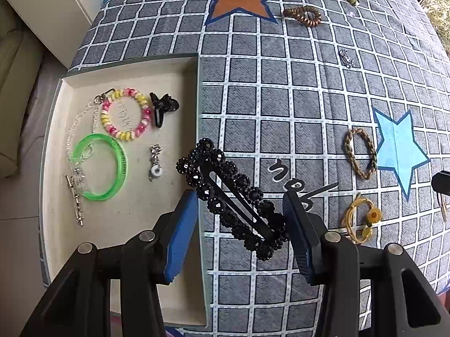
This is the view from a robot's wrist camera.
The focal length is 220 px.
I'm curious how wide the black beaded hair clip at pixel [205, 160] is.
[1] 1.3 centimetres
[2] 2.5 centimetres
2

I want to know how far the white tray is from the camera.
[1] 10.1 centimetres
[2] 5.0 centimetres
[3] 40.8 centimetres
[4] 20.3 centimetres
4

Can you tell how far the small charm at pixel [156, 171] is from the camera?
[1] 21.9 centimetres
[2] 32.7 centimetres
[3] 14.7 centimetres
1

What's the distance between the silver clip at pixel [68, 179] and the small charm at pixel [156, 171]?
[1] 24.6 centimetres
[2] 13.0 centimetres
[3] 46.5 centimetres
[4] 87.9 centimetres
2

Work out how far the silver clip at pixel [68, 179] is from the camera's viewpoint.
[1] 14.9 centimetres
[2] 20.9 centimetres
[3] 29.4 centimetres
2

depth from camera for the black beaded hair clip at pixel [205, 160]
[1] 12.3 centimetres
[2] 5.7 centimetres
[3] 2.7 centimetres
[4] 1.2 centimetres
1

